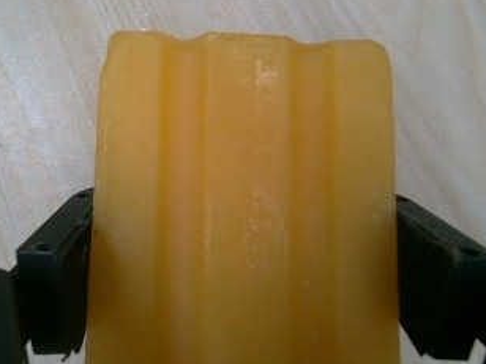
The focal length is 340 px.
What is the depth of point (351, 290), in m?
0.072
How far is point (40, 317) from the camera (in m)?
0.065
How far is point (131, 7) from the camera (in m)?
0.116
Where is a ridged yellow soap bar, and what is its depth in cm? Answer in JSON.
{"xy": [245, 196], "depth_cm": 7.2}
